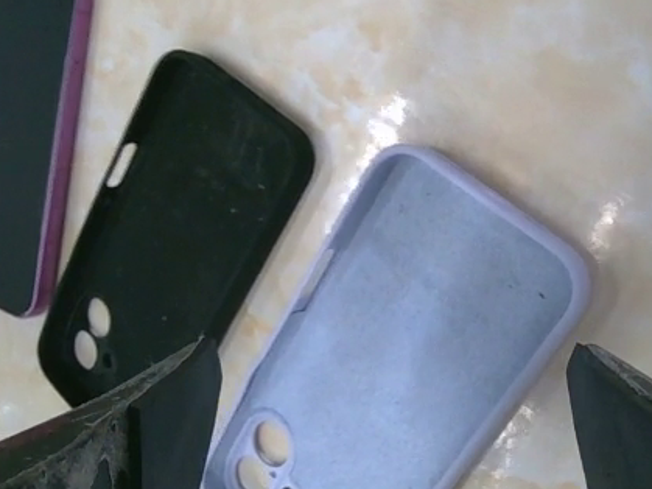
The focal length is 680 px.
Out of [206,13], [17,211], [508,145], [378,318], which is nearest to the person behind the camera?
[508,145]

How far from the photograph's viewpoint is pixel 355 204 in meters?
0.212

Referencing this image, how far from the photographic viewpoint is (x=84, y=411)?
10.7 cm

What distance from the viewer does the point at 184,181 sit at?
0.844 feet

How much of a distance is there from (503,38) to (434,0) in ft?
0.085

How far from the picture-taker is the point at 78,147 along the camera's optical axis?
297 mm

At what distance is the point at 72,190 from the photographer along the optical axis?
301 mm

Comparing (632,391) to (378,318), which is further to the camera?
(378,318)

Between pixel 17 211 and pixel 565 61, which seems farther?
pixel 17 211

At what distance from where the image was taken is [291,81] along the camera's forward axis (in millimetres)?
233

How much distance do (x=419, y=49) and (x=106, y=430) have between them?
0.150 m

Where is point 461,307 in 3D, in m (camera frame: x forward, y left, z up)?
(0.197, -0.041, -0.019)

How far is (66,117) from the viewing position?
0.959 ft

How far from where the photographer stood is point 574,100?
0.178 m

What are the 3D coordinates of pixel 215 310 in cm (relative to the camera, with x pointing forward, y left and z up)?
(24.9, 3.9, -2.4)

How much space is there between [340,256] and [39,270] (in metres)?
0.149

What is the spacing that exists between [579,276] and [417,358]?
5.7cm
